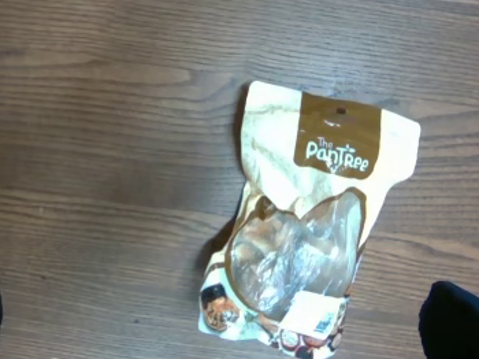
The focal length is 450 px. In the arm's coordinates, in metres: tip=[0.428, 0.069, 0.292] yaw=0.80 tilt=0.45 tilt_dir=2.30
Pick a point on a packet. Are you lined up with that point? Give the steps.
Packet: pixel (329, 148)
Where the gripper would land: (192, 178)
Offset right in the image ≈ 0.108 m
Offset up in the image ≈ 0.028 m
Image right, in the arm's axes = (cos(yaw), sin(yaw)) = (cos(0.80), sin(0.80)) = (0.697, 0.717)
Image up, in the arm's axes = (-sin(yaw), cos(yaw)) = (-0.717, 0.697)
Move = offset right · image right + offset up · image up = 0.108 · (0.697, 0.717) + 0.028 · (-0.717, 0.697) = (0.055, 0.097) m
Goal = tip + move = (0.428, 0.069) + (0.055, 0.097) = (0.483, 0.166) m
Length of the move = √(0.055² + 0.097²) = 0.112 m
Lined up (within 0.02 m)? 0.112 ≥ 0.02, so no
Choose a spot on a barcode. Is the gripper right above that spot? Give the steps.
Barcode: pixel (322, 328)
Where the gripper would land: (192, 178)
Offset right in the image ≈ 0.111 m
Offset up in the image ≈ -0.124 m
Image right, in the arm's axes = (cos(yaw), sin(yaw)) = (cos(0.80), sin(0.80)) = (0.697, 0.717)
Image up, in the arm's axes = (-sin(yaw), cos(yaw)) = (-0.717, 0.697)
Move = offset right · image right + offset up · image up = 0.111 · (0.697, 0.717) + (-0.124) · (-0.717, 0.697) = (0.166, -0.007) m
Goal = tip + move = (0.428, 0.069) + (0.166, -0.007) = (0.594, 0.062) m
Length of the move = √(0.166² + (-0.007)²) = 0.166 m
Lined up (within 0.02 m)? 0.166 ≥ 0.02, so no
